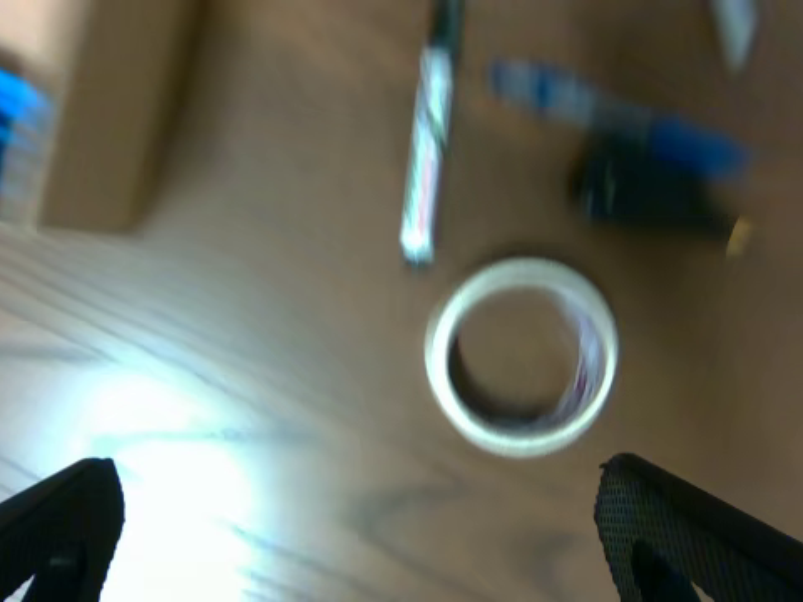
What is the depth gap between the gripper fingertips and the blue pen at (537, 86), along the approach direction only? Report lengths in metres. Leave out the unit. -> 0.225
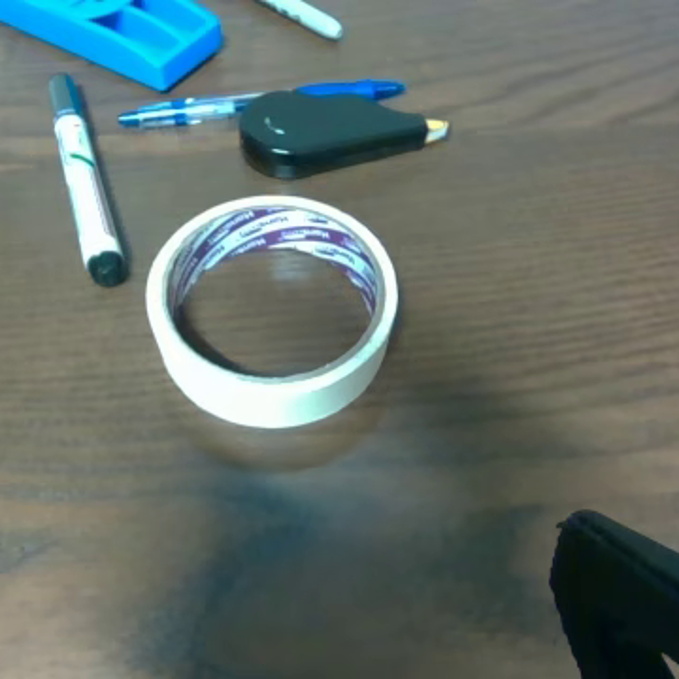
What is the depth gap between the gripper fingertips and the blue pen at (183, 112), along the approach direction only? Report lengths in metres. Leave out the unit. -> 0.250
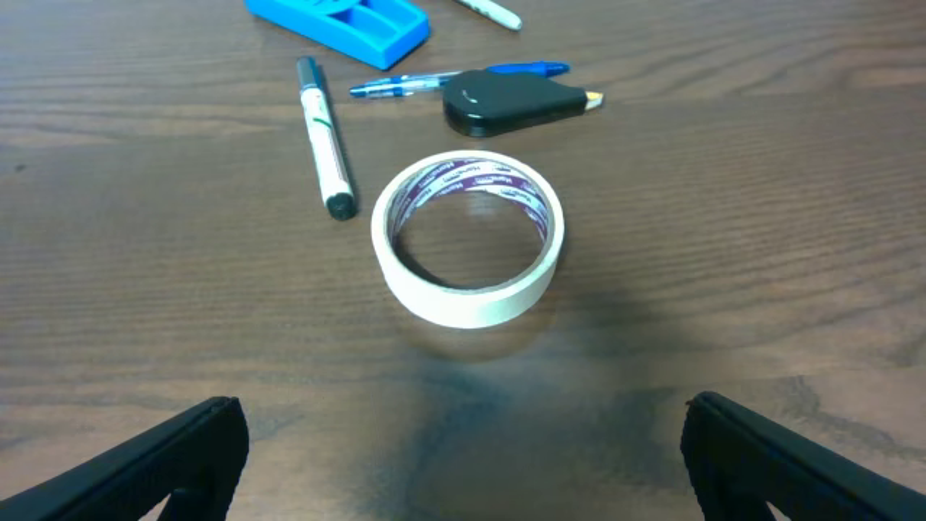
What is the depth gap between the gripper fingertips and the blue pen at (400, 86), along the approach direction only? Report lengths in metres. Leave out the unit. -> 0.250
